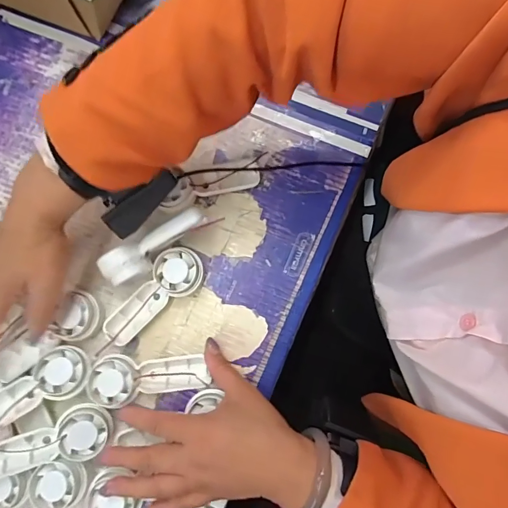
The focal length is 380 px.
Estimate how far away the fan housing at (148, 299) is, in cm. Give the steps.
Endpoints: (108, 340), (196, 253)
Physical size ≈ 11.9 cm
Apparent size = √((196 − 108)² + (340 − 253)²) = 124 px
Depth = focal length × physical size ÷ apparent size = 380 × 11.9 ÷ 124 = 36.5 cm
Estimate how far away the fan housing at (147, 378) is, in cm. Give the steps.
Endpoints: (86, 388), (203, 360)
Physical size ≈ 11.3 cm
Apparent size = √((203 − 86)² + (388 − 360)²) = 120 px
Depth = focal length × physical size ÷ apparent size = 380 × 11.3 ÷ 120 = 35.8 cm
